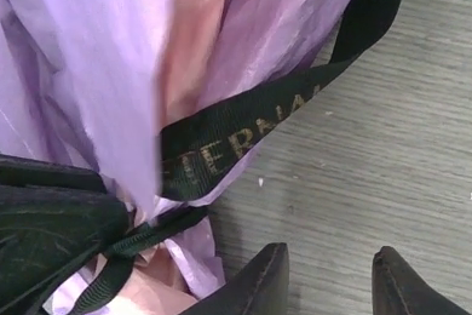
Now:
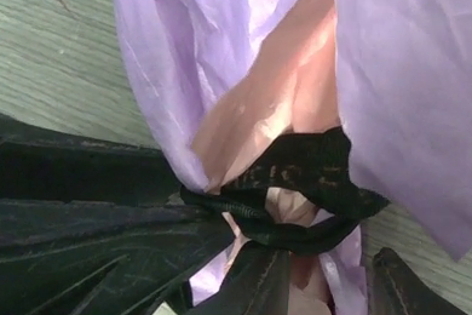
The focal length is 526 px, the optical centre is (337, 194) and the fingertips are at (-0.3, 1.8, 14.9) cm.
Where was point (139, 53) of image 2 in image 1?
out of view
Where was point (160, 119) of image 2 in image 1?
[13, 146]
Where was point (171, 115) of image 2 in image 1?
[22, 139]
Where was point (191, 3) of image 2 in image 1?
[33, 44]
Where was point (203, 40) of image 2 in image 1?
[49, 79]
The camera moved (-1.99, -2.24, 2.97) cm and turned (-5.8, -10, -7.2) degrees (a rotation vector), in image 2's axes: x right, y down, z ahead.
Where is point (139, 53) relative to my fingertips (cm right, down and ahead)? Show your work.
Match in image 1: out of view, so can't triangulate
Depth by eye: about 14.8 cm
Right of the camera = (x - centre x) * depth / focal length = (139 - 337) * 14.8 / 526 = -5.6 cm
Down from the camera = (y - centre y) * depth / focal length = (53 - 194) * 14.8 / 526 = -4.0 cm
Offset = (right, down, depth) - fingertips = (-5.6, -4.0, 14.8) - (-0.3, 1.8, 14.9) = (-5.3, -5.8, -0.1) cm
Between the fingers? no
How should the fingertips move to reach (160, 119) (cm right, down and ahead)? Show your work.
Match in image 1: (13, 146)
Lens distortion: small
Without the rotation = (13, 146) rotated by (5.8, 10, 7.2) degrees = (135, 66)
Shift in y = 66 - 119 = -53 px
Pixels from centre = 66 - 194 = -128 px
Depth = (focal length * move down - pixels from centre * move ahead) / shift = (526 * (-2.24) - (-128) * 2.97) / (-53) = (-1178.24 - (-380.16)) / (-53) = -798.08 / (-53) = 15.1 cm
Right of the camera = (x - centre x) * depth / focal length = (160 - 337) * 15.1 / 526 = -5.1 cm
Down from the camera = (y - centre y) * depth / focal length = (119 - 194) * 15.1 / 526 = -2.2 cm
Offset = (right, down, depth) - fingertips = (-5.1, -2.2, 15.1) - (-0.3, 1.8, 14.9) = (-4.8, -4.0, 0.2) cm
Between the fingers? no
